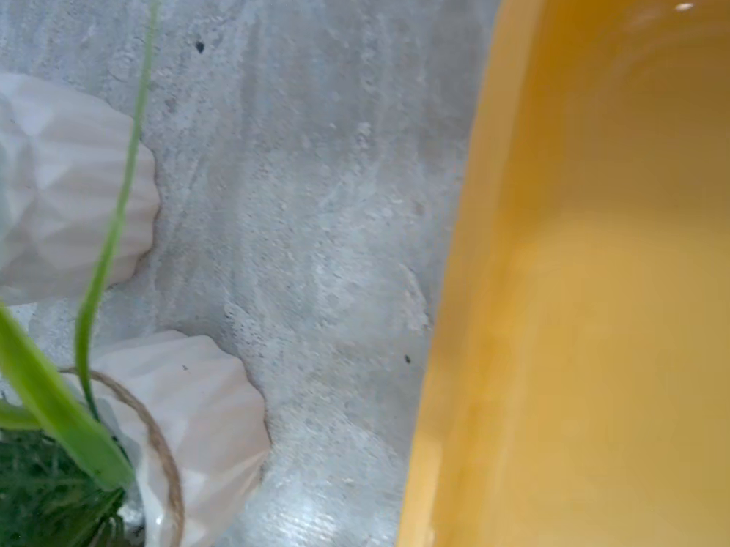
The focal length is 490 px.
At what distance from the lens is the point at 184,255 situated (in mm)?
201

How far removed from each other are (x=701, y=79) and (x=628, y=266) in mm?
49

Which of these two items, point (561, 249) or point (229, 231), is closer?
point (561, 249)

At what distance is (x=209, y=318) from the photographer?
0.200 meters

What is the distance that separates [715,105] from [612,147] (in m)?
0.024

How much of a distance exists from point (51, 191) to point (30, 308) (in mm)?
91

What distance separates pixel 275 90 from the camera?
190 mm

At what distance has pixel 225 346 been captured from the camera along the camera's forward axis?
19.9 cm

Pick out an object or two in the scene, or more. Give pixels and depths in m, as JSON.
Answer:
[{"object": "box", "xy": [719, 337], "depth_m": 0.163}, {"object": "twine pot", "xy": [194, 444], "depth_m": 0.154}]

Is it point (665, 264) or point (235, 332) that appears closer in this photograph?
point (665, 264)

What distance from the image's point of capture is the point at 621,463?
16.9 centimetres

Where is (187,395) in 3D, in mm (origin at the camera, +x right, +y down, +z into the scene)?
(-63, 40, 163)

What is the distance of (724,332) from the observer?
163 mm

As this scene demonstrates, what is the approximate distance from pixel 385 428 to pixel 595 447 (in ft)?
0.213

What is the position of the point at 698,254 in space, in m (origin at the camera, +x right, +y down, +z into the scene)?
(0.089, -0.004, 0.163)

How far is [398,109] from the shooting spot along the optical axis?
0.597 ft

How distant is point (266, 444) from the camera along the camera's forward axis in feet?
0.626

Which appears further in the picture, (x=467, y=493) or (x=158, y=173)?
(x=158, y=173)
